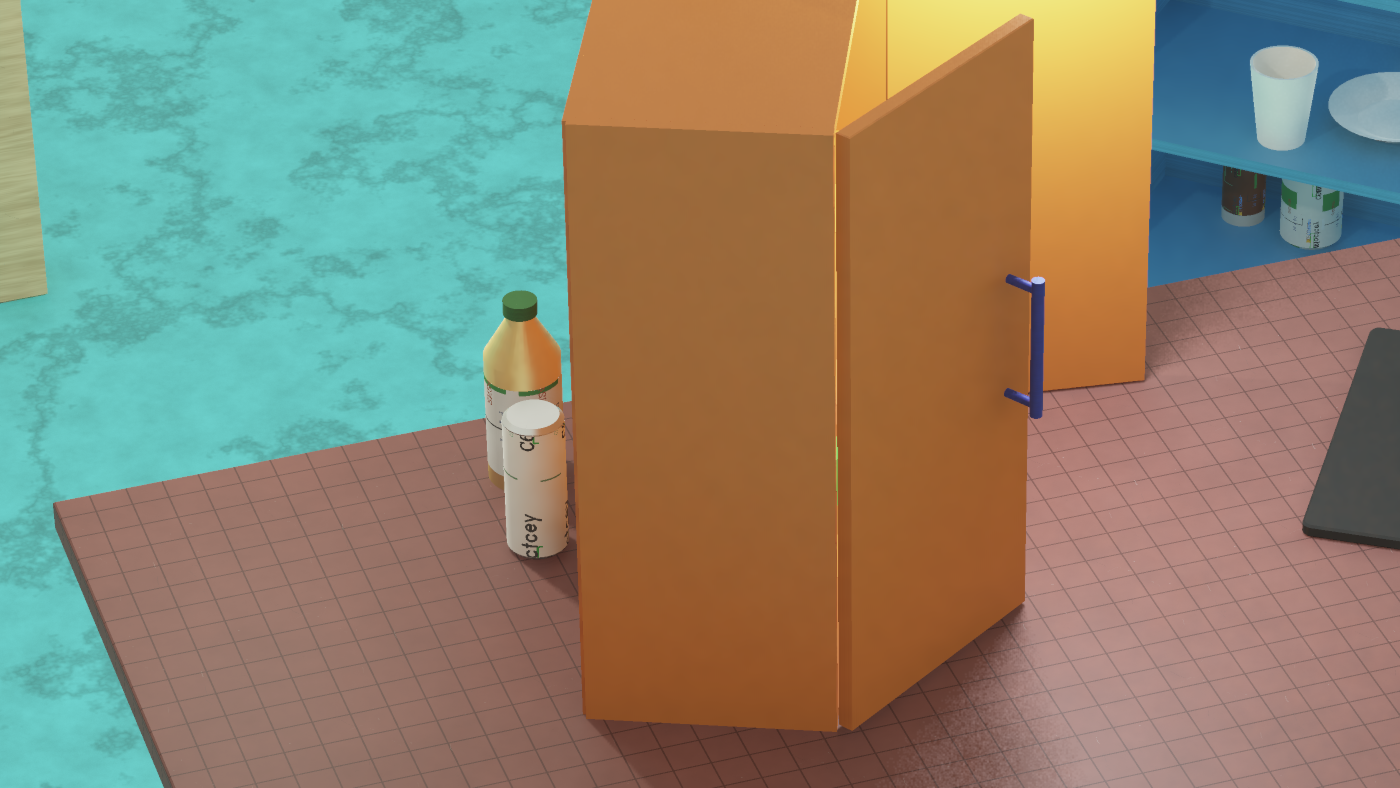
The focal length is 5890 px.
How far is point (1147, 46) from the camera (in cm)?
503.7
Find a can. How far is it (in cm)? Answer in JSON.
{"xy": [535, 479], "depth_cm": 496.9}
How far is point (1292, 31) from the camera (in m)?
6.780
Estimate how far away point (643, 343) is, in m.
4.618
